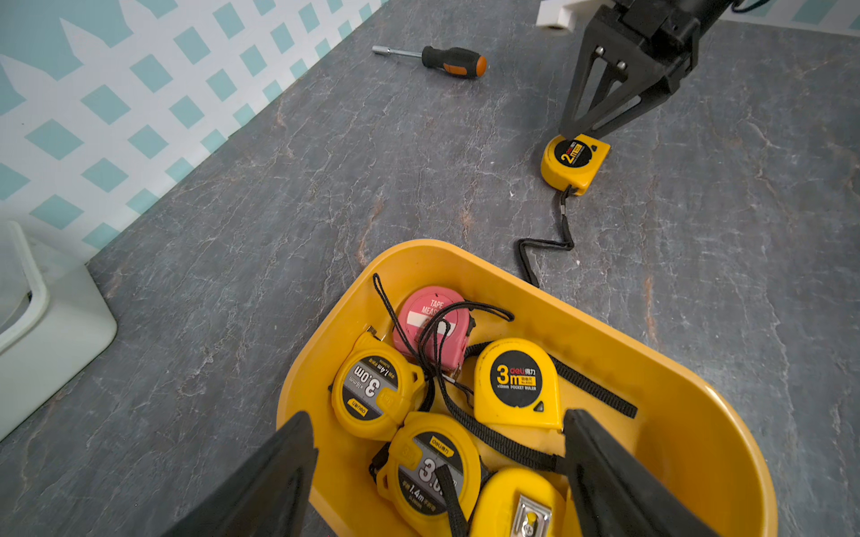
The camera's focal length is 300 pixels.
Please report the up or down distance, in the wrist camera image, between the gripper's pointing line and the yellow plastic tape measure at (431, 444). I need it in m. 0.092 meters down in the wrist view.
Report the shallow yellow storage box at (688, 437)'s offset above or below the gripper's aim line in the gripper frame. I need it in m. 0.075 meters down relative to the gripper axis.
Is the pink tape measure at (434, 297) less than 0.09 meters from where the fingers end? no
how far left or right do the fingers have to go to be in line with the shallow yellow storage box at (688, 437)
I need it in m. Best guess: 0.145 meters to the right.
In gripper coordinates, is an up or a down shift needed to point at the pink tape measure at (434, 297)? Move down.
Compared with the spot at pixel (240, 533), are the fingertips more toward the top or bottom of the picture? The fingertips are nearer the top of the picture than the spot at pixel (240, 533).
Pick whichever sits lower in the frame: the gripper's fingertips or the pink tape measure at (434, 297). The gripper's fingertips are lower in the frame.
